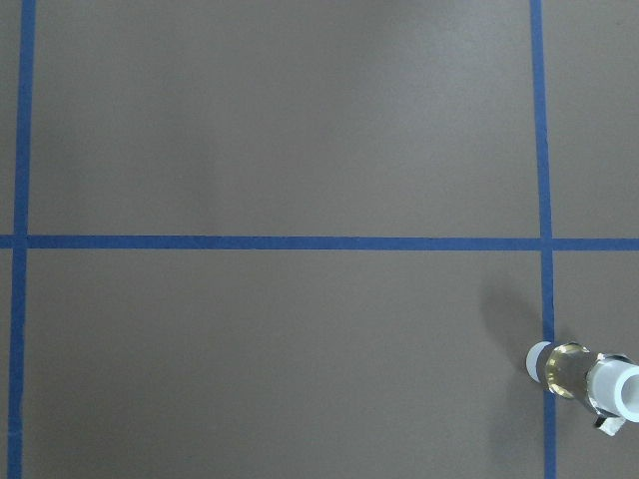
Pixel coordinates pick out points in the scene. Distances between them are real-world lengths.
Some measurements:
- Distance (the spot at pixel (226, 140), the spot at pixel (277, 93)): 5.3 centimeters
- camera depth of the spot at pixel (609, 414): 29.6 centimeters
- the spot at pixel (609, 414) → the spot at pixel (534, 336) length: 8.1 centimeters
